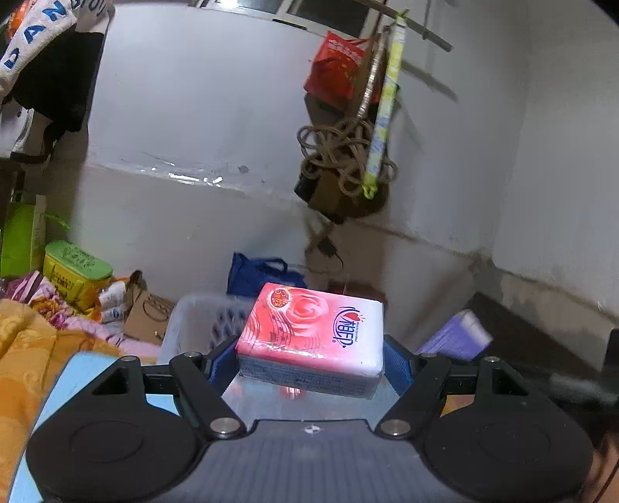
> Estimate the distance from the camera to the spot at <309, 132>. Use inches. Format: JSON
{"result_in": 29.7}
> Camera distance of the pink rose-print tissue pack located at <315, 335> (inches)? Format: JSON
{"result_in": 5.2}
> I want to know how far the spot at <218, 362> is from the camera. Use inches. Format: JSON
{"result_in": 4.3}
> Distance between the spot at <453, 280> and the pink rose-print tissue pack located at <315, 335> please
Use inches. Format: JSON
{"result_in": 50.2}
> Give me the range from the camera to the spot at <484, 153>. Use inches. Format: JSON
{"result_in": 41.8}
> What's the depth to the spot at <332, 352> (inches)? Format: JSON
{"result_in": 4.9}
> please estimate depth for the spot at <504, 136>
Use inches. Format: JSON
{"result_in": 41.5}
